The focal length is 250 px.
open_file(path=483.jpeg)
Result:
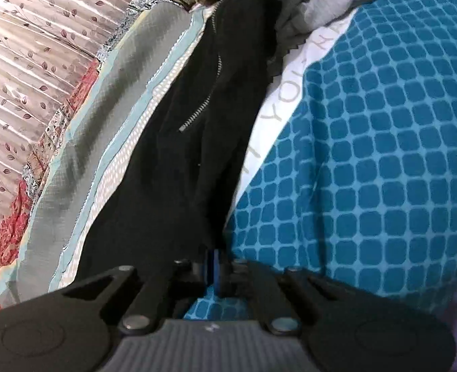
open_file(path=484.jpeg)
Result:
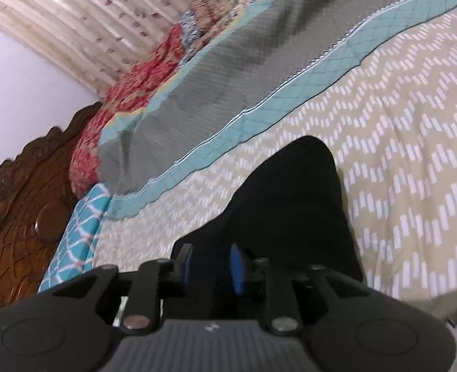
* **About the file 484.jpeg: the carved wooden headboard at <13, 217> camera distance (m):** 0.82
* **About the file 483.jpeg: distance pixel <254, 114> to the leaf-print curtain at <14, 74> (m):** 1.45
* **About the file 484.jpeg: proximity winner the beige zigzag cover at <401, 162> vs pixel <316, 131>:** beige zigzag cover at <401, 162>
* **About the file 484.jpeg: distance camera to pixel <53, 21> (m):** 1.02
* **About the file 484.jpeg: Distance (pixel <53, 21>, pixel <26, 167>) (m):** 0.95
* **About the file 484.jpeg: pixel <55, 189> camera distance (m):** 1.01
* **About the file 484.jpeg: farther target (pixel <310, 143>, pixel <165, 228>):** pixel <165, 228>
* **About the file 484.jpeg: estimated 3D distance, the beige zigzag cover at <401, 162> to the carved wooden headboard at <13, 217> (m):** 1.30
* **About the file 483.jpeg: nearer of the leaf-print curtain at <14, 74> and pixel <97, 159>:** pixel <97, 159>
